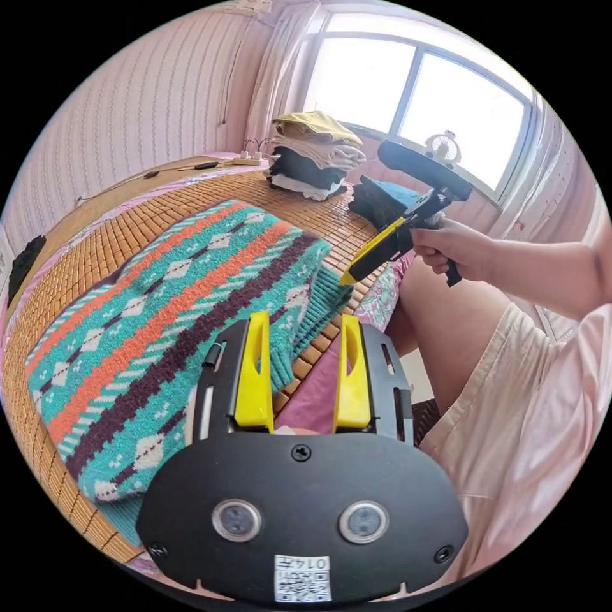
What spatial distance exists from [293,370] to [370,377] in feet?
0.540

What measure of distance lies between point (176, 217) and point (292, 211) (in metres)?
0.362

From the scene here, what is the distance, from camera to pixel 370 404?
6.6 cm

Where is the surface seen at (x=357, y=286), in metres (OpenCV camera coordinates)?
(0.095, -0.049, 0.347)

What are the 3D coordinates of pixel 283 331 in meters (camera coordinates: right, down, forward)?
(-0.031, 0.025, 0.214)

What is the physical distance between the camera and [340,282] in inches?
11.70

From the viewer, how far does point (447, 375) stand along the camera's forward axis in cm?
23.8

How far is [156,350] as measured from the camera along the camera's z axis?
0.554 feet

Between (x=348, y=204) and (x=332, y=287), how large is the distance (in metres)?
0.488

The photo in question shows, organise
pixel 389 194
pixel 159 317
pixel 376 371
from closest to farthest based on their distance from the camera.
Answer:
pixel 376 371
pixel 159 317
pixel 389 194

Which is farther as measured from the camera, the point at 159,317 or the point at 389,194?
the point at 389,194

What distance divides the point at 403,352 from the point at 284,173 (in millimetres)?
770

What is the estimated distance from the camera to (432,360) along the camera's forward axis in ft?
0.937

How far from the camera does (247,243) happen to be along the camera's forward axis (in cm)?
27.4

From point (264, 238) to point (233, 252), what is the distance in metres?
0.058

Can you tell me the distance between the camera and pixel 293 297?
24.7 centimetres

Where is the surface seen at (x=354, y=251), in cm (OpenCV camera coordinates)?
(11.2, -15.1, 42.9)

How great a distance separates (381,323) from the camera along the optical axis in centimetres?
33.9

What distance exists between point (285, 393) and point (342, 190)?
842mm

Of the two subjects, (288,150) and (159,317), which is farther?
(288,150)

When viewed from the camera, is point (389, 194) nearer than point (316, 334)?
No

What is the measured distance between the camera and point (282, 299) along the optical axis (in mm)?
243

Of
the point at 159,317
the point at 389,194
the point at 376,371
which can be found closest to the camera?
the point at 376,371
